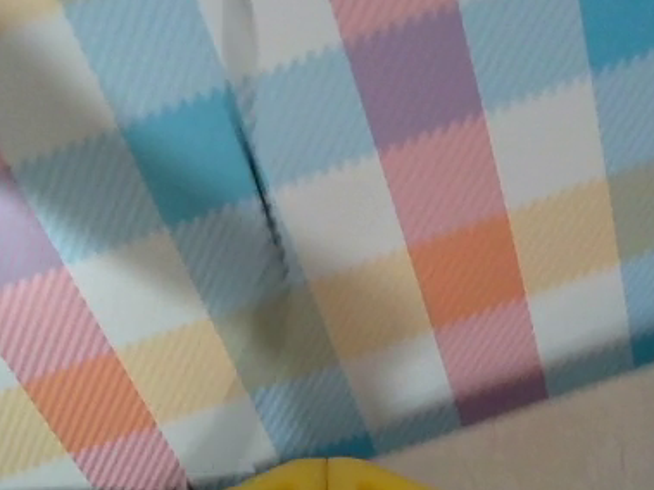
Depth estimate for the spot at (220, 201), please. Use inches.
21 inches
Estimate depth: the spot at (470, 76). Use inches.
20 inches
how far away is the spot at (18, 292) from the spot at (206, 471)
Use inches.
10 inches
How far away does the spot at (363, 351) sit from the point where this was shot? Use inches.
24 inches
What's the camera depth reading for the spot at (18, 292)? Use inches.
21 inches
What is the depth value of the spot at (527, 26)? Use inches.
20 inches
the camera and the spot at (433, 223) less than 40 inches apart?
yes
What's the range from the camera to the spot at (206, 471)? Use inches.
25 inches
